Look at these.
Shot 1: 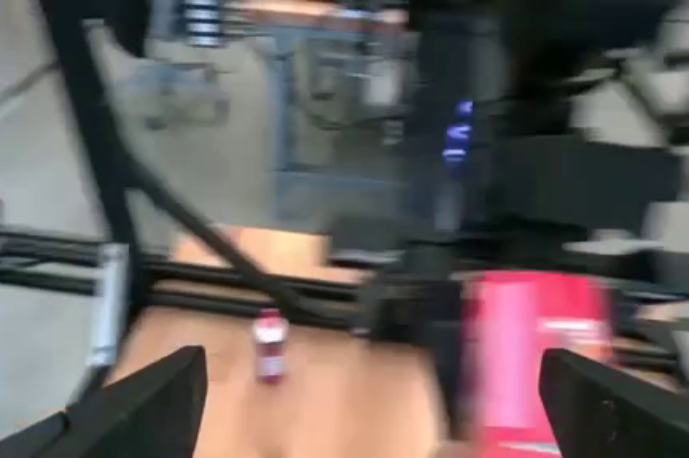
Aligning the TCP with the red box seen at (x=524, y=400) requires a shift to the right.
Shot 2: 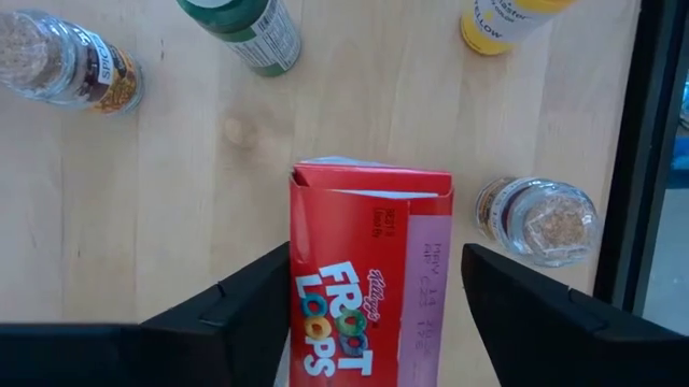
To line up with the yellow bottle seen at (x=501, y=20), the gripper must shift right.
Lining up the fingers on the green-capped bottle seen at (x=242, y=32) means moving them 5.2 centimetres left and 7.0 centimetres up.
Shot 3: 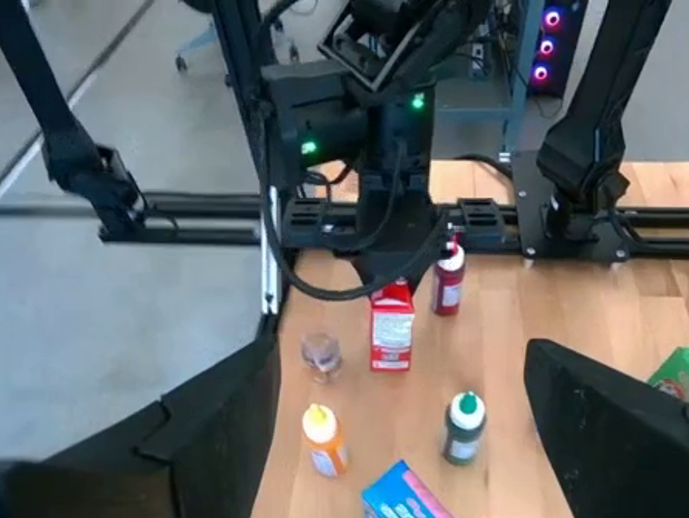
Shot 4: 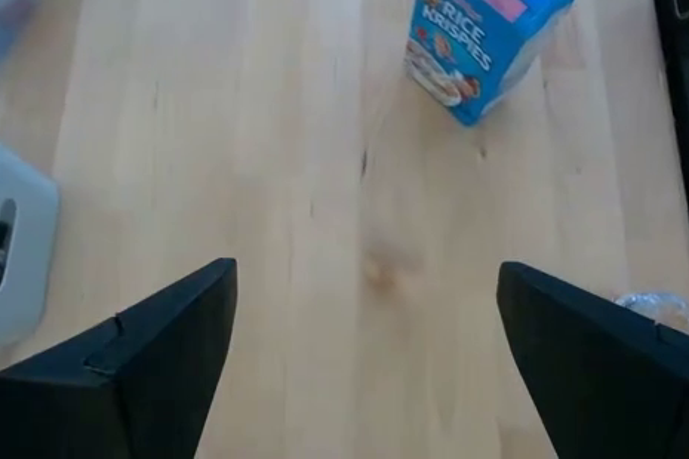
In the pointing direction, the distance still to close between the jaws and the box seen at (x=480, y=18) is 18.4 centimetres.
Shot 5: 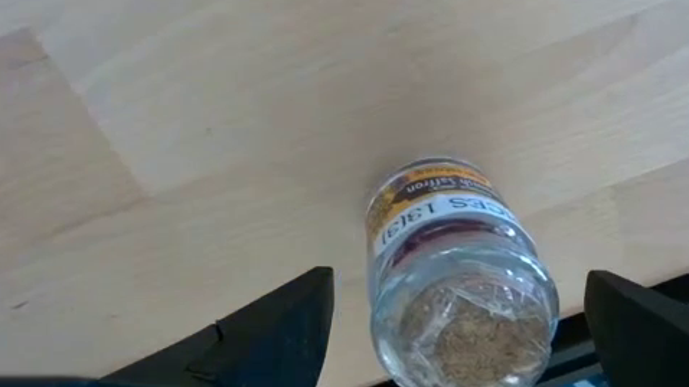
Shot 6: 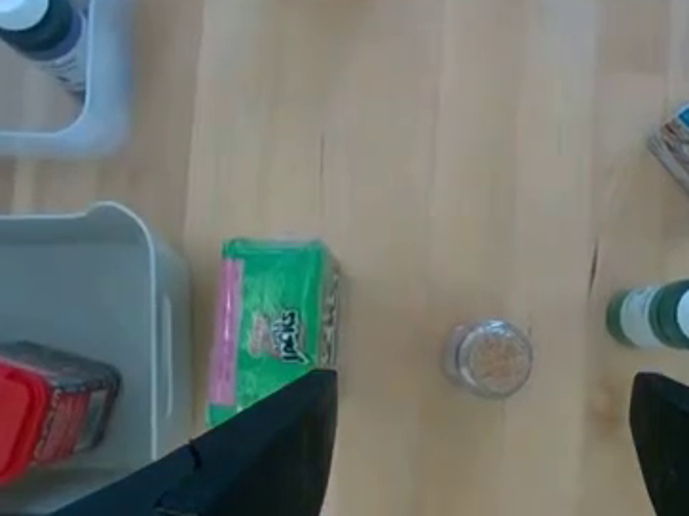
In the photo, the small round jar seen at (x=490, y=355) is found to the right of the gripper.
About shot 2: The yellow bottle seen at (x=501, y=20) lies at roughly 15.6 centimetres from the camera.
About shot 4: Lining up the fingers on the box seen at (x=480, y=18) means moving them 7.7 centimetres right and 5.8 centimetres up.
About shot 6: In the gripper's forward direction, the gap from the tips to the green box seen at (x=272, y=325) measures 10.9 centimetres.
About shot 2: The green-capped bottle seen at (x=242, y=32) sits 13.5 centimetres from the camera.
